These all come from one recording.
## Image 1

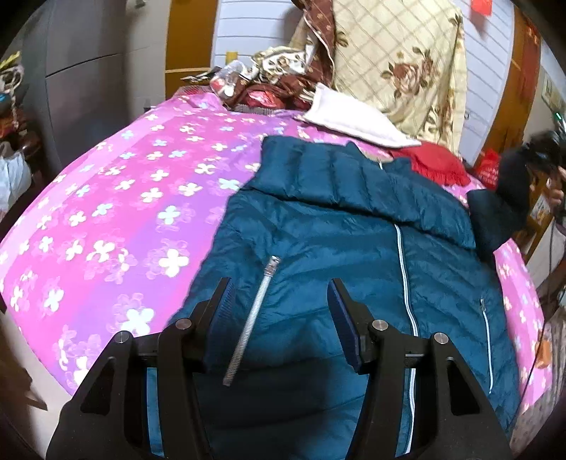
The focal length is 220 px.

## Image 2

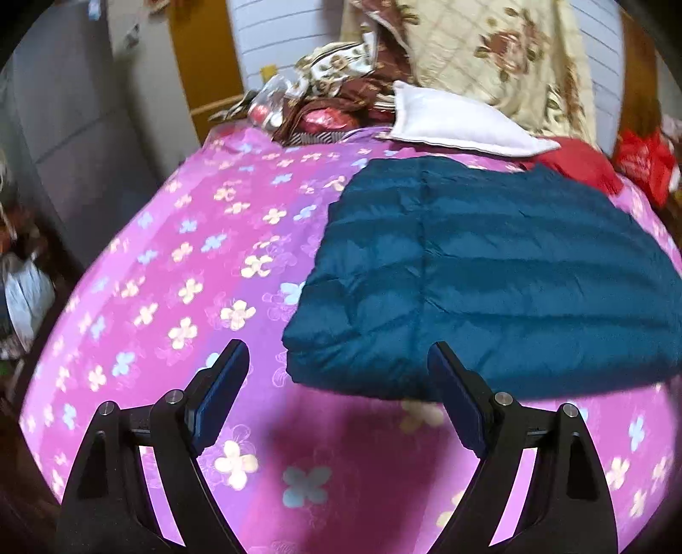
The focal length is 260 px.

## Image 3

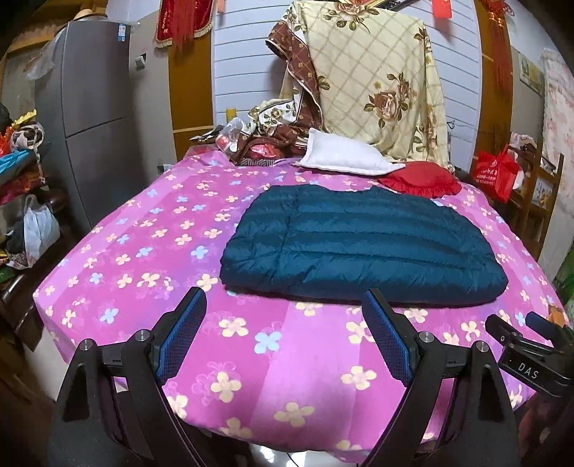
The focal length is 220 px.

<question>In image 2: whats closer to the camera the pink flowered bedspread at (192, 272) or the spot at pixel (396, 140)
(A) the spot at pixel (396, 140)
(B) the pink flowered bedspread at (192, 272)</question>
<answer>(B) the pink flowered bedspread at (192, 272)</answer>
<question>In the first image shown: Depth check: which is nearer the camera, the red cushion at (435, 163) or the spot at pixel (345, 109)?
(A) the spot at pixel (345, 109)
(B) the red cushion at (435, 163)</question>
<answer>(B) the red cushion at (435, 163)</answer>
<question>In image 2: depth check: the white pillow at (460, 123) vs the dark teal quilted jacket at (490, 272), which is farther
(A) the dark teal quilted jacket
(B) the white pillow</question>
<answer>(B) the white pillow</answer>
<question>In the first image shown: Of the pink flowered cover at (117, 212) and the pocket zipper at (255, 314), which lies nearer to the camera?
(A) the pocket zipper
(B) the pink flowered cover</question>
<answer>(A) the pocket zipper</answer>
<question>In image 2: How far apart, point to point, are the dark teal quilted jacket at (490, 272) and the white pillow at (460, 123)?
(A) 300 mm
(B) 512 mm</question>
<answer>(B) 512 mm</answer>
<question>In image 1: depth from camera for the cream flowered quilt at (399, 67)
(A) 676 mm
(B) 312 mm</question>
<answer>(A) 676 mm</answer>
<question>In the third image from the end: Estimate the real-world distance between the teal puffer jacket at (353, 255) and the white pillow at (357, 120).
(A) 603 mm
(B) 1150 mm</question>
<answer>(A) 603 mm</answer>
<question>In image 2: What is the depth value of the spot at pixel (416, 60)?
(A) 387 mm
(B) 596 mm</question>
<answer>(B) 596 mm</answer>
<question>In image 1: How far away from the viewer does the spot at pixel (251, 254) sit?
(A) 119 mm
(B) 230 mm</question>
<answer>(B) 230 mm</answer>
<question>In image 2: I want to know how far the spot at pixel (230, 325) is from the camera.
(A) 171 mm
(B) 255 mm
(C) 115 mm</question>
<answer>(B) 255 mm</answer>
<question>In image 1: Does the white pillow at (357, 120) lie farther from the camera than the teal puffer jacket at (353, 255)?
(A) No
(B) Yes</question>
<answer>(B) Yes</answer>
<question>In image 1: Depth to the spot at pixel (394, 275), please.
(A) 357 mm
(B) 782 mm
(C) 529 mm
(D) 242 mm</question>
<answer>(D) 242 mm</answer>
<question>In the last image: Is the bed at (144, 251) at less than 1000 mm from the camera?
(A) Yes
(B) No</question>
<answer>(A) Yes</answer>
